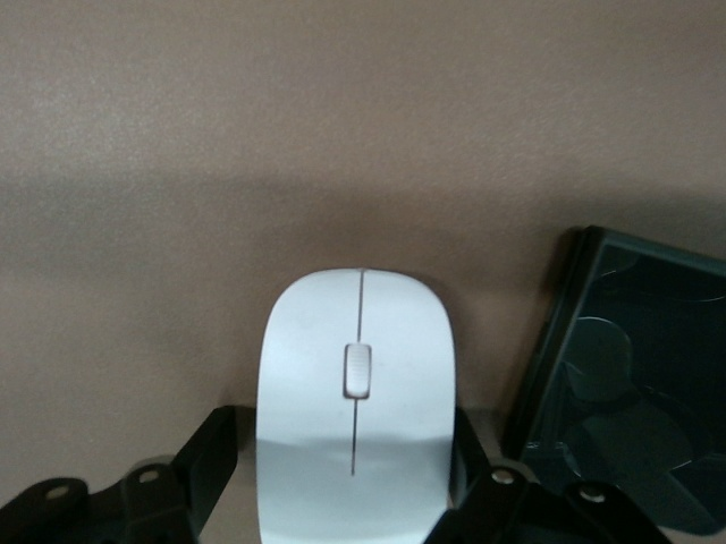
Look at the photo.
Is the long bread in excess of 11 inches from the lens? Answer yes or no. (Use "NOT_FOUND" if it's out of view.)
NOT_FOUND
Estimate the real-world distance between point 362,481 and point 602,279. [inches]
3.4 inches
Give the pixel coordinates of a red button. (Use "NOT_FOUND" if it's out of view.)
NOT_FOUND
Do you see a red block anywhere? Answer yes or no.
no
Depth reading at point 284,17? [inches]
4.8 inches
